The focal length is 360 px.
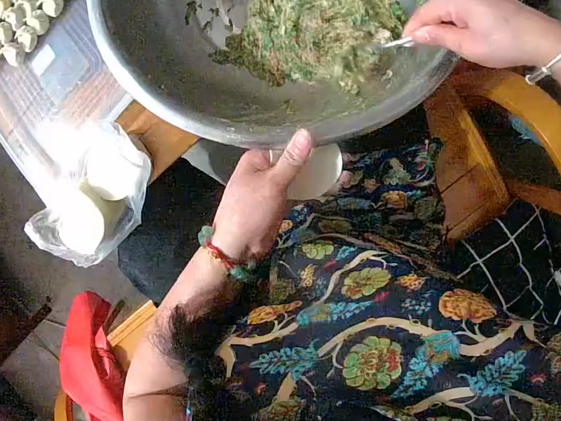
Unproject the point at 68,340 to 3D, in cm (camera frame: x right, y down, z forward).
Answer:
(-50.0, 28.4, 68.7)

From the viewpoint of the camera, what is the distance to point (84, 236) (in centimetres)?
41.0

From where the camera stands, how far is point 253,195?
298 mm

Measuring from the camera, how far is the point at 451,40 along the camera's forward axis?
0.775ft

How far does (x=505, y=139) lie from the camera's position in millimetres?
586

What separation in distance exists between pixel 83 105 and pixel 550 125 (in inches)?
26.64

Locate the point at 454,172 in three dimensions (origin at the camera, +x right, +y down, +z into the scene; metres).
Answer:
(0.310, -0.073, 0.593)

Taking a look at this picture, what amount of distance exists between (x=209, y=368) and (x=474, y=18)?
0.318 metres

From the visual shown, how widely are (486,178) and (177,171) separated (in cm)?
55.6

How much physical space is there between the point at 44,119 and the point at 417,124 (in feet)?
1.729

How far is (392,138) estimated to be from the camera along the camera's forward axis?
45.2 cm

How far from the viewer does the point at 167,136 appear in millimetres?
439

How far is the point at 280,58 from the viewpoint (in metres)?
0.399

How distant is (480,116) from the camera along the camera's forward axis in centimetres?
58.0

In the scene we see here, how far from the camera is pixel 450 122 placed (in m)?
0.578

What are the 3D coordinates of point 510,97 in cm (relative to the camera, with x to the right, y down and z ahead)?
(35.6, -18.7, 46.4)
